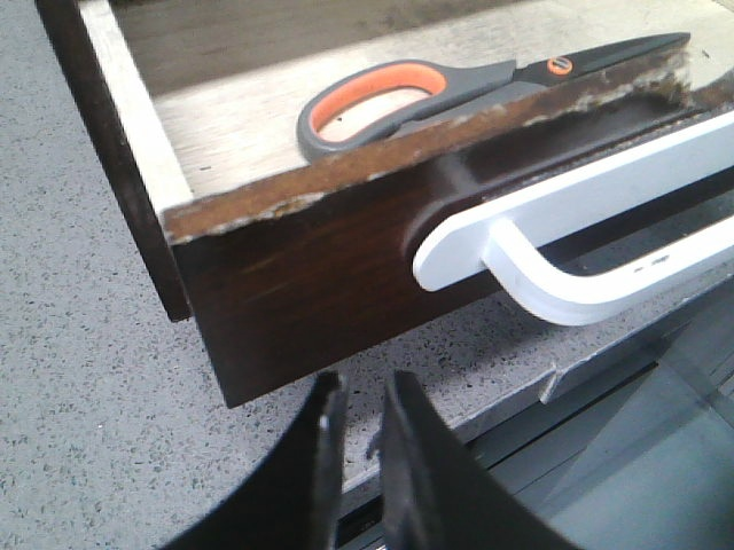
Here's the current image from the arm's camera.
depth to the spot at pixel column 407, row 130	0.248 metres
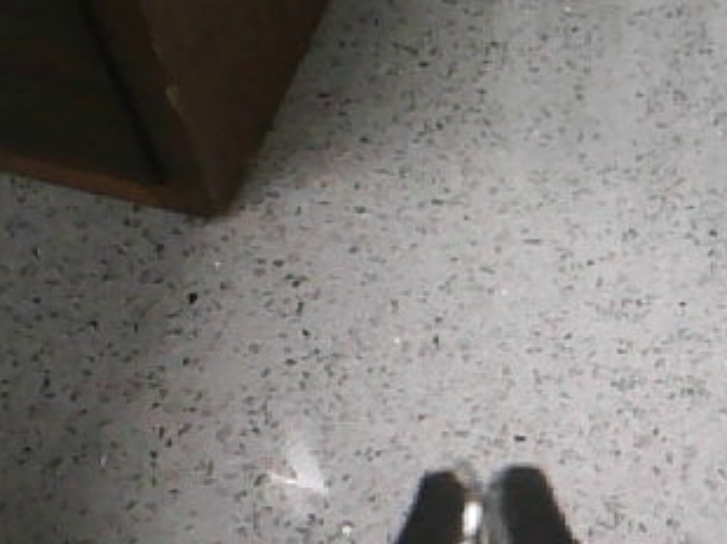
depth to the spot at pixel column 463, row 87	0.324 metres
